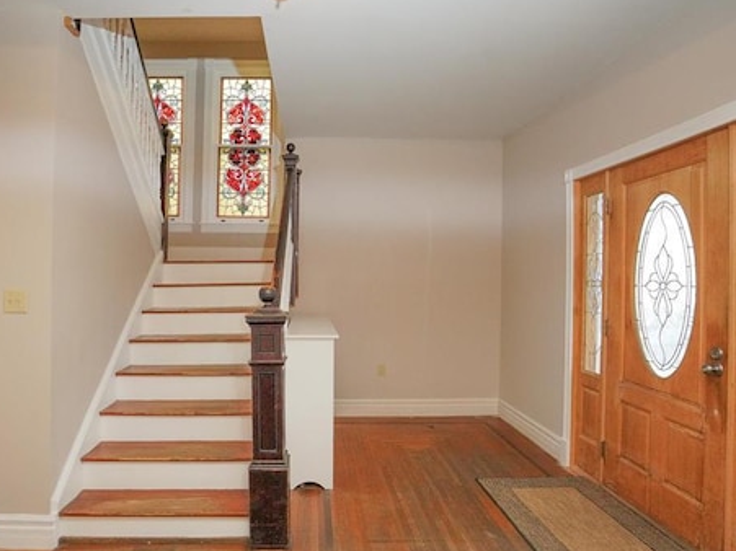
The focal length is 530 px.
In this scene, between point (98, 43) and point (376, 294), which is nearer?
point (98, 43)

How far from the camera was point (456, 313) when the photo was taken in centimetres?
517

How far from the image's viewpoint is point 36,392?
2.40 metres

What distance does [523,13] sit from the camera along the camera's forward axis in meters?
2.61

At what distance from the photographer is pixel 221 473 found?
2.74m

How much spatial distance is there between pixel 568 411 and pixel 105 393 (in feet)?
10.0

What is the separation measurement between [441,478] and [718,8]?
291cm

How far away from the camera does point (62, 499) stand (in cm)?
249

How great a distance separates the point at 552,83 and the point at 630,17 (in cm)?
95

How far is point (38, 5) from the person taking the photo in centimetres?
240

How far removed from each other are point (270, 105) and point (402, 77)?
2552 mm

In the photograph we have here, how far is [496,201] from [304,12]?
3.17 metres

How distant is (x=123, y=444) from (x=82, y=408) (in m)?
0.31

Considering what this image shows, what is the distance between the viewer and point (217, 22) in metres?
4.98

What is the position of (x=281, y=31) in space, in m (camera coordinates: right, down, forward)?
(-0.45, -1.26, 2.71)

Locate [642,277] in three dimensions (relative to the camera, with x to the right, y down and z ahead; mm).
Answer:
(1566, 14, 3242)

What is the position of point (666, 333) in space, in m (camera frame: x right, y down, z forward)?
(1.57, 0.31, 2.99)

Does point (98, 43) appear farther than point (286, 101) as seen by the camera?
No

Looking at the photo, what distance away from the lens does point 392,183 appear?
5.09m

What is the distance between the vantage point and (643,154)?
3099 mm

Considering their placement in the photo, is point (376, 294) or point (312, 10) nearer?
point (312, 10)

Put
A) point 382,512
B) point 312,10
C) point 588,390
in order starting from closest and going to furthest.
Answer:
point 312,10 < point 382,512 < point 588,390

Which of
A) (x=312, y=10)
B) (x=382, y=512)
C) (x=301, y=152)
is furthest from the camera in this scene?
(x=301, y=152)
